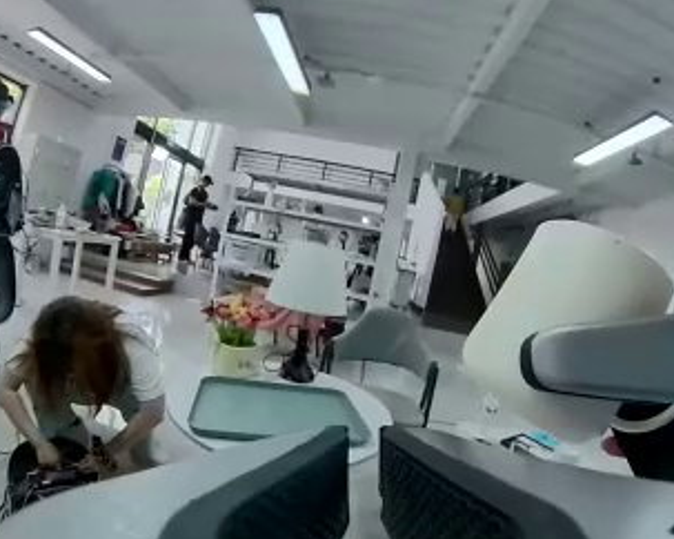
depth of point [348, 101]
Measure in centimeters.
379.2
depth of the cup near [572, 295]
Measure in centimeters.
12.6
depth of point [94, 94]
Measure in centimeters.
416.0
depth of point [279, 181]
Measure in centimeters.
421.9
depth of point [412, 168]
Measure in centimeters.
426.1
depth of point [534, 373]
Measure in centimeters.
11.5
